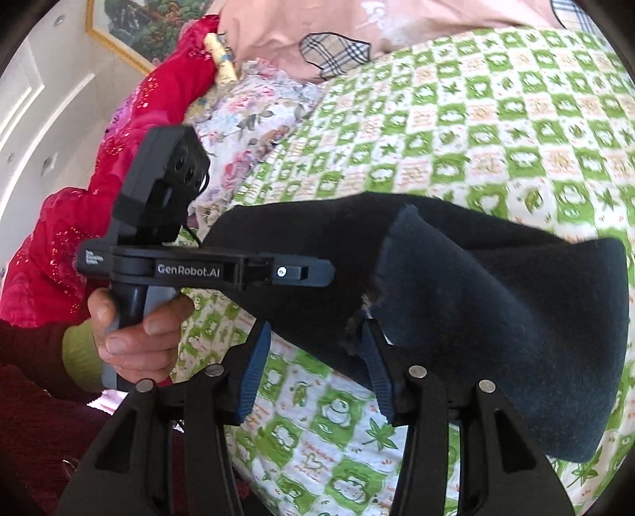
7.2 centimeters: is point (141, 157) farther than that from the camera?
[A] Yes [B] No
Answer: [A]
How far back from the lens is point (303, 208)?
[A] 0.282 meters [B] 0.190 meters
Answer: [A]
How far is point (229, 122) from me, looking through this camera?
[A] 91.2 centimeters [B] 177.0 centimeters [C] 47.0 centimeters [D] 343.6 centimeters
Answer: [C]
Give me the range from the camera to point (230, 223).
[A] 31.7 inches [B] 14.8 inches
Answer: [B]
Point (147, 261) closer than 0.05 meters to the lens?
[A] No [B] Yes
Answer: [A]
